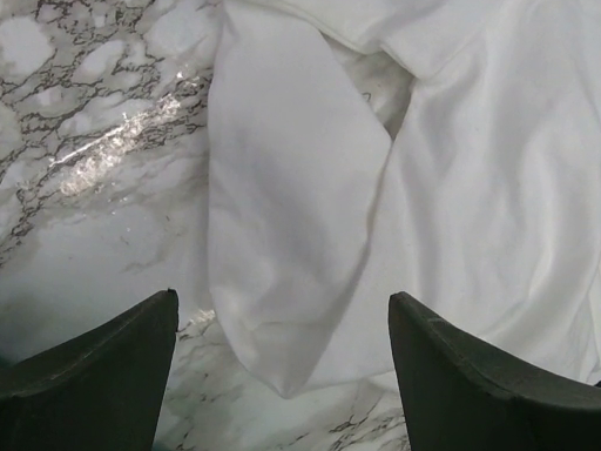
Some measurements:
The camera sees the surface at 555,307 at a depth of 22 cm.
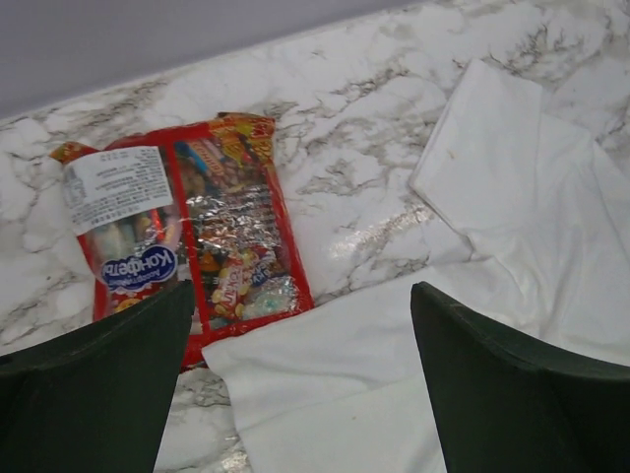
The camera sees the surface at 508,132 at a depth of 46 cm.
